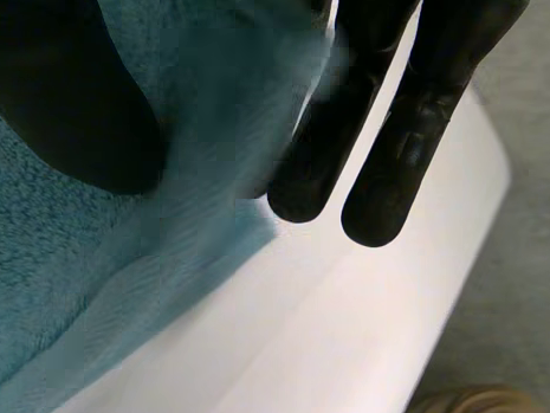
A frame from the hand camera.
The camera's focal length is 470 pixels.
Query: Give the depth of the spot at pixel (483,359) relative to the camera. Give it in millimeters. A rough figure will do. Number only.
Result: 876
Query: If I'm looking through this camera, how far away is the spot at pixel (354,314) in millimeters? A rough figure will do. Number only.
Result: 356
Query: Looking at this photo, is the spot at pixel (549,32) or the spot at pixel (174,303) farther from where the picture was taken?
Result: spot at pixel (549,32)
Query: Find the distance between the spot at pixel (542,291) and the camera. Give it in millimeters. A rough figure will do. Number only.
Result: 751
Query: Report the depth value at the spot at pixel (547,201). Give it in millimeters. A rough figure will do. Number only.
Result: 681
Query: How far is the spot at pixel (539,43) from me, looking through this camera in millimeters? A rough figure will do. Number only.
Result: 597
